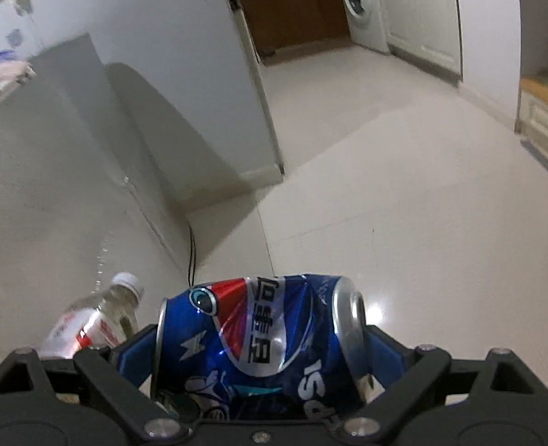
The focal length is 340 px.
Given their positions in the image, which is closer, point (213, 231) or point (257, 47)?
point (213, 231)

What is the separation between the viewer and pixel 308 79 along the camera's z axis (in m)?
2.103

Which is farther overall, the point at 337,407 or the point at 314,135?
the point at 314,135

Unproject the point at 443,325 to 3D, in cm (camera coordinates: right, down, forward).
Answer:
(39.8, 23.3, 69.9)

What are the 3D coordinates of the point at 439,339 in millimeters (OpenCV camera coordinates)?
(379, 258, 678)

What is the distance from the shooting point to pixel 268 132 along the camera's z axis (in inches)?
45.54

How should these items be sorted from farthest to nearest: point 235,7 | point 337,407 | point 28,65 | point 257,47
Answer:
point 257,47 → point 235,7 → point 28,65 → point 337,407

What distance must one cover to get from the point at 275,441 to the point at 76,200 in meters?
0.584

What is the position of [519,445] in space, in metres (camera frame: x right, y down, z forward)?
(0.045, 0.039, 0.039)

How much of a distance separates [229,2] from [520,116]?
1.215m

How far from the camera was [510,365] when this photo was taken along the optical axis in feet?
0.236

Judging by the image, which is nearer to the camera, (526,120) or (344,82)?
(526,120)

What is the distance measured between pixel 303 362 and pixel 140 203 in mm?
777

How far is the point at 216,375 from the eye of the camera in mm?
104

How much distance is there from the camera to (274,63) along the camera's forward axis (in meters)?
2.601

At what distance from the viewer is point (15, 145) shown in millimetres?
372

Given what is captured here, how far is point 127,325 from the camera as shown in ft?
0.835

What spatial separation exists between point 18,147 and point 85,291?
0.813ft

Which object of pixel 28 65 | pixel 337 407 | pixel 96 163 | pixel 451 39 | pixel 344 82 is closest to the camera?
pixel 337 407

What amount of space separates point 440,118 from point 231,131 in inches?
37.77

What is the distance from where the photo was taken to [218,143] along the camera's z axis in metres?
1.140

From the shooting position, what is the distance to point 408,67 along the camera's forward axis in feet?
6.423

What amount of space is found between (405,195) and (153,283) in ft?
2.663
